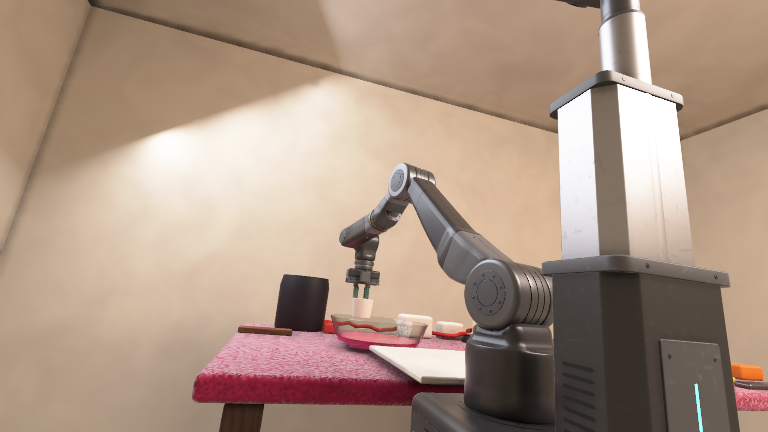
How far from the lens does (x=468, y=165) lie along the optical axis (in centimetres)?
258.9

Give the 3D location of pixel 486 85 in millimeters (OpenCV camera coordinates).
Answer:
(728, -927, 2436)

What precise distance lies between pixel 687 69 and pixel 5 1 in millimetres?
3546

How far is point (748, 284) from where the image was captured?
228.6cm

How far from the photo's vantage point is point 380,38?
2.10 meters

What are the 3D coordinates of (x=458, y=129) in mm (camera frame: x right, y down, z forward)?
(571, -663, 2628)

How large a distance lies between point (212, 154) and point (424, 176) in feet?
5.41

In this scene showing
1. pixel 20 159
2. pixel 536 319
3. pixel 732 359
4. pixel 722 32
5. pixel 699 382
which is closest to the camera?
pixel 699 382

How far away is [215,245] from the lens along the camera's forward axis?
6.454 ft

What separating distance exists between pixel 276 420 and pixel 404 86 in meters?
2.31

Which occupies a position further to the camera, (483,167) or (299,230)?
(483,167)

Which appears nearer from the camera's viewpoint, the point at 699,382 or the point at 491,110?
the point at 699,382

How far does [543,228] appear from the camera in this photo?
2.68 meters

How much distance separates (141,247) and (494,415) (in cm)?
201.0

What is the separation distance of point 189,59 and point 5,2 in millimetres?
781

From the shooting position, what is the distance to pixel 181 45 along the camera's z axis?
2138 mm

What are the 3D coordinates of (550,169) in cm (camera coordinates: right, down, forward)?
(136.9, -38.2, 281.9)

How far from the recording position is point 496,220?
8.413 feet

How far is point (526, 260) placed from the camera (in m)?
2.57

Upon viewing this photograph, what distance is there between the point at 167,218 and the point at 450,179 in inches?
71.87

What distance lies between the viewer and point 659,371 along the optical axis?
31.4 cm

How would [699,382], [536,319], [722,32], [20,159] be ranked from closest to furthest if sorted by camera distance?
[699,382], [536,319], [20,159], [722,32]
